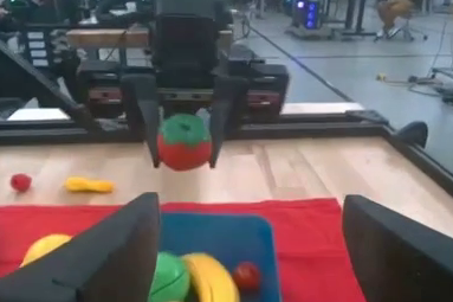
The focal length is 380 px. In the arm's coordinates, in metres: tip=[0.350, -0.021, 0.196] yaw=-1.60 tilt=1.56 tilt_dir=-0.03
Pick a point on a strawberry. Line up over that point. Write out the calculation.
Strawberry: at (186, 142)
Where the gripper would land: below the picture
Offset right in the picture ≈ -0.031 m
Offset up in the picture ≈ 0.174 m
Picture right, in the arm's axes = (cos(yaw), sin(yaw)) = (cos(-1.60), sin(-1.60)) = (-0.029, -1.000)
Picture up, in the arm's axes = (-sin(yaw), cos(yaw)) = (1.000, -0.029)
Move = offset right · picture right + offset up · picture up = -0.031 · (-0.029, -1.000) + 0.174 · (1.000, -0.029) = (0.175, 0.026) m
Target = tip + move = (0.350, -0.021) + (0.175, 0.026) = (0.525, 0.005) m
Distance to move = √(0.175² + 0.026²) = 0.177 m
Lined up to begin with (within 0.02 m)? 0.177 ≥ 0.02, so no
